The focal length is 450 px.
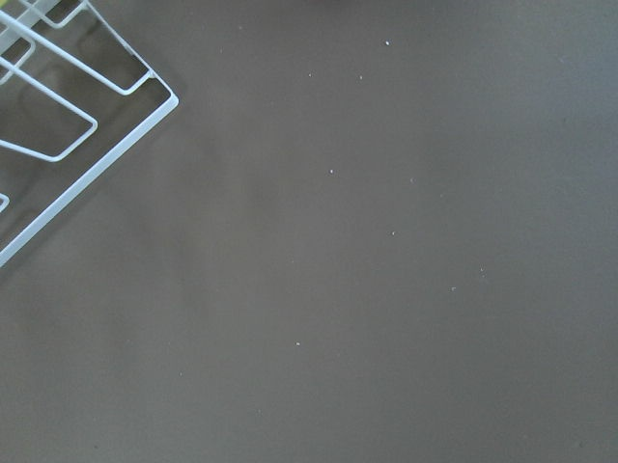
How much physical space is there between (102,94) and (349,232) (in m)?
0.217

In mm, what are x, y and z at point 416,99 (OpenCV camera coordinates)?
(82, -103, 344)

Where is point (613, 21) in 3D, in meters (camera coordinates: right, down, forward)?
(0.238, -0.166, 0.348)

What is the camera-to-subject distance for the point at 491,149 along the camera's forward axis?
0.341 m

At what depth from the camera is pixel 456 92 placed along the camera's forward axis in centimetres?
34.4

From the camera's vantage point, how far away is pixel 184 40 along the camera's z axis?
349mm

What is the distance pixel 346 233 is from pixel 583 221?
7.02 inches

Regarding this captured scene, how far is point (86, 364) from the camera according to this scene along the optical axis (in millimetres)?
330

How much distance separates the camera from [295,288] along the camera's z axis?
33.3 cm

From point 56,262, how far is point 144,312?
0.076m

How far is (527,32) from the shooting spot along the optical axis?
34.8cm

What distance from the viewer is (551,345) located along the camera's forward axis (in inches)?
12.95

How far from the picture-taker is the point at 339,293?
333 mm

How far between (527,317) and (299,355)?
0.170 metres

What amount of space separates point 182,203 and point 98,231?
0.066 m

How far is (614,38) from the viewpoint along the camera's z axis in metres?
0.347

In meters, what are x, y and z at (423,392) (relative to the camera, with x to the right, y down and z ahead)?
(0.083, 0.115, 0.327)

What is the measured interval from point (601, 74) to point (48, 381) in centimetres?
47.7
